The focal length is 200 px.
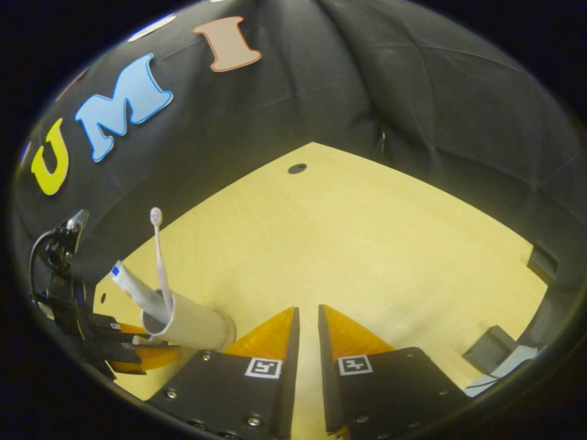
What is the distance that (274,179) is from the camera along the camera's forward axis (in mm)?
495

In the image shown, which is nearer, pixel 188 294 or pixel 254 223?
pixel 188 294

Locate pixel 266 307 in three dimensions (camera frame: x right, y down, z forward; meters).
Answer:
(-0.036, 0.123, 0.222)

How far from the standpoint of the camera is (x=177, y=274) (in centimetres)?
33.7

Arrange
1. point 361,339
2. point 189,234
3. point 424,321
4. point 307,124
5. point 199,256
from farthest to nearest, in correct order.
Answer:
point 307,124 → point 189,234 → point 199,256 → point 424,321 → point 361,339

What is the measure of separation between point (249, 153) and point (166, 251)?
1.326 feet

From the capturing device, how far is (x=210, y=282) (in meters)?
0.292

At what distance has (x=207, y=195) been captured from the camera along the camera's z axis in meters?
0.581

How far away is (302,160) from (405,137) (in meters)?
0.320

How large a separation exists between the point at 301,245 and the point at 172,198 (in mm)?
476

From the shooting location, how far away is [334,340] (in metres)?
0.089

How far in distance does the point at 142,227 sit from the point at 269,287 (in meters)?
0.555

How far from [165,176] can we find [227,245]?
35.3cm

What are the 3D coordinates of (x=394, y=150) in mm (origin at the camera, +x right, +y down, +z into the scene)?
(322, -260, 535)

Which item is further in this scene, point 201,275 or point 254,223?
point 254,223

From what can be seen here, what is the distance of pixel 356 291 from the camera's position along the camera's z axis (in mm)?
200

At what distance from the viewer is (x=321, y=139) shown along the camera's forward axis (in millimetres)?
611

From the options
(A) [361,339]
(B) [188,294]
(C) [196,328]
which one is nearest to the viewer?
(A) [361,339]

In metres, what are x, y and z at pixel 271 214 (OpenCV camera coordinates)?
(-0.043, -0.011, 0.374)

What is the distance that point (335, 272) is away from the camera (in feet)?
0.753

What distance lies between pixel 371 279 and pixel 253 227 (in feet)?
0.786

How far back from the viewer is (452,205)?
235mm

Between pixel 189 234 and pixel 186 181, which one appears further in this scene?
pixel 186 181
